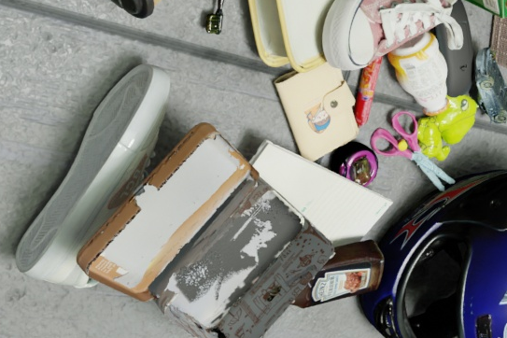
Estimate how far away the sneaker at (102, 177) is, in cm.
86.6
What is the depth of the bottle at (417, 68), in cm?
105.9
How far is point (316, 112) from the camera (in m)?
1.001
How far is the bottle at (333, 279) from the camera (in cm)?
104.6
